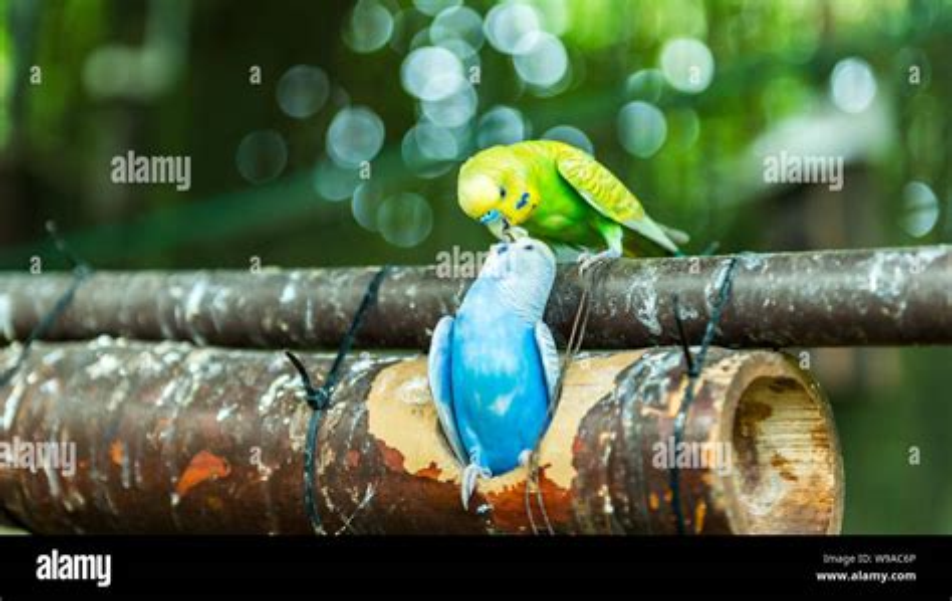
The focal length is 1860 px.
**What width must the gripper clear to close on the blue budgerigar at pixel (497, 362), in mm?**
Close to 68 mm.

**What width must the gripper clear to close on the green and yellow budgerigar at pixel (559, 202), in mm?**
Close to 54 mm.

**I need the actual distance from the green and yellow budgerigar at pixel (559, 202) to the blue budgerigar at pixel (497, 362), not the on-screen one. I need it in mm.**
Estimated: 121 mm.

